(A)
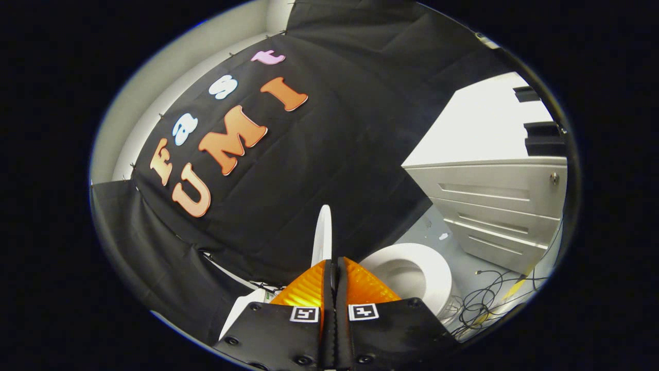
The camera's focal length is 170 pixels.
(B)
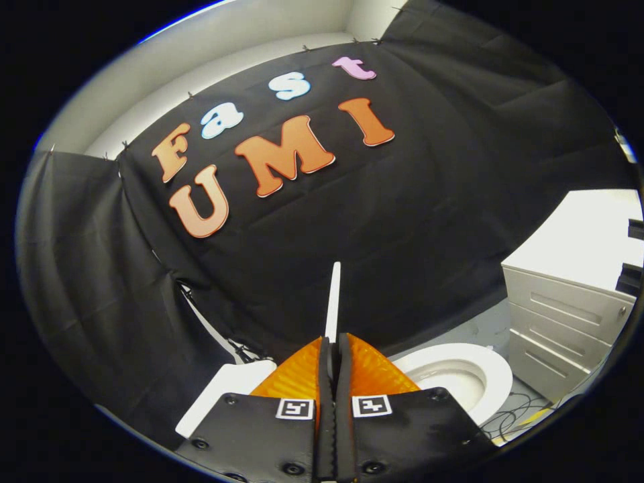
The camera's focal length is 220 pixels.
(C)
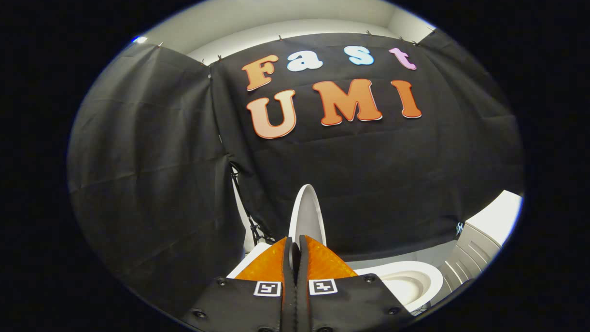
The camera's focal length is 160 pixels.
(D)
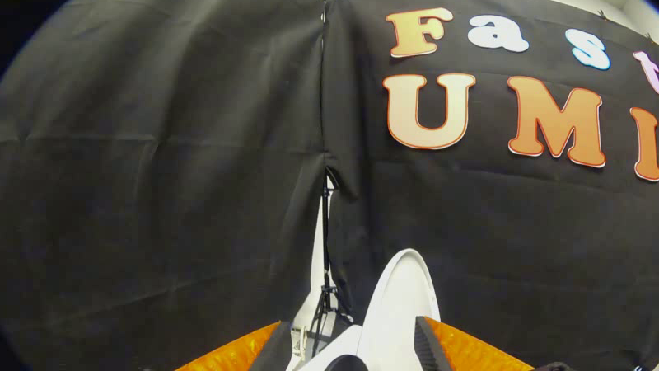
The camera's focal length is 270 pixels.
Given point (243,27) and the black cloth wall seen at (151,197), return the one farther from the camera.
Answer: Point (243,27)
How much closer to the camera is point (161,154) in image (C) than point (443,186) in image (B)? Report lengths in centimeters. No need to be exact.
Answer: 29 centimetres
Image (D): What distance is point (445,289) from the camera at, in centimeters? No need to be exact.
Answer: 93 centimetres
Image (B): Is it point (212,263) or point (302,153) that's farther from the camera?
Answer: Point (212,263)
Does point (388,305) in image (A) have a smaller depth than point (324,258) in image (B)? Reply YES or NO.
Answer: YES
